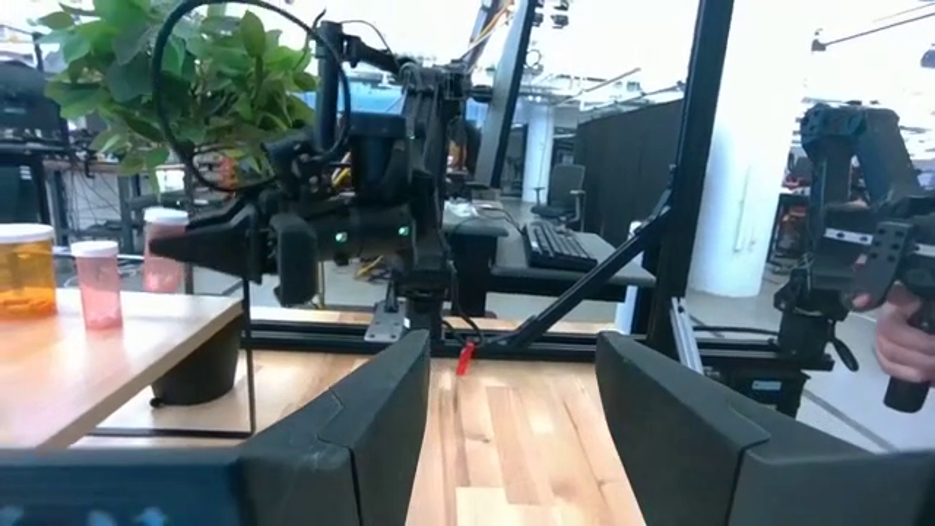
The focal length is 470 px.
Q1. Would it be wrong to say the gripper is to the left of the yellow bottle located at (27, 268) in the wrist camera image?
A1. Yes.

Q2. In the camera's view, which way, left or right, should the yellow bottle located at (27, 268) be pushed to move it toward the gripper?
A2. Right.

